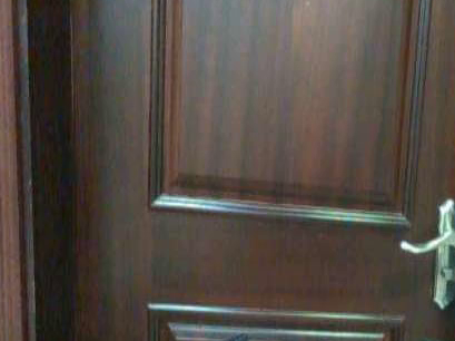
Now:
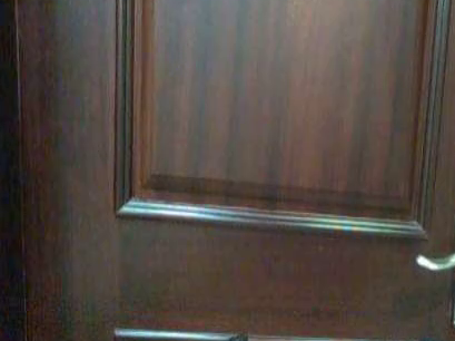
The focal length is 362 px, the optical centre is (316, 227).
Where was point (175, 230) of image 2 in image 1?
[198, 220]
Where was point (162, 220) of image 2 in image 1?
[188, 212]
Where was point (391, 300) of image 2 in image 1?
[380, 280]
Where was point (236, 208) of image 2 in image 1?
[249, 202]
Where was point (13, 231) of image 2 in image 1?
[66, 221]
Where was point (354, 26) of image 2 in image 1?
[348, 48]
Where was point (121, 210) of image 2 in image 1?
[154, 203]
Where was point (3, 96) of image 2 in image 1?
[60, 111]
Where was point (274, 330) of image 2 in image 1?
[281, 305]
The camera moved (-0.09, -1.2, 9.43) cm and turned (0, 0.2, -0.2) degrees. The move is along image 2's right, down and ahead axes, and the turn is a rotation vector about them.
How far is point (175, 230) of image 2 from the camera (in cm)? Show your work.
In image 1: (198, 220)
Lens distortion: small
With the camera's turn undone = (198, 220) rotated by (0, -0.2, 0.2) degrees = (197, 220)
Parallax in x = 197 - 175 = 22 px
Pixels from centre = 197 - 316 = -119 px
Depth = (focal length * move right - pixels from centre * move ahead) / parallax = (362 * (-0.09) - (-119) * 9.43) / 22 = (-32.58 - (-1122.17)) / 22 = 1089.59 / 22 = 49.5 cm
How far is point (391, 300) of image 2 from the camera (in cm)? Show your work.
In image 1: (380, 280)
Lens distortion: small, but non-square pixels can throw off triangulation
Estimated depth ~ 53.7 cm
